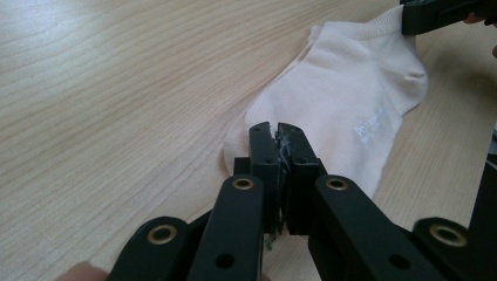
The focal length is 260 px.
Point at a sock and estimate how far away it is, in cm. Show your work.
Location: (344, 91)
Edge pixels: (283, 72), (398, 130)
Apparent size = √((398 − 283)² + (130 − 72)²) = 129 px
Physical size ≈ 8.8 cm
Distance = focal length × physical size ÷ apparent size = 260 × 8.8 ÷ 129 = 17.7 cm
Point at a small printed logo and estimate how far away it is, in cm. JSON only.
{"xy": [372, 125], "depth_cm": 15.8}
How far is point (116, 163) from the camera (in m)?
0.12
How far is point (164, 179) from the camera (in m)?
0.12
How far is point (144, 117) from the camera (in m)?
0.13
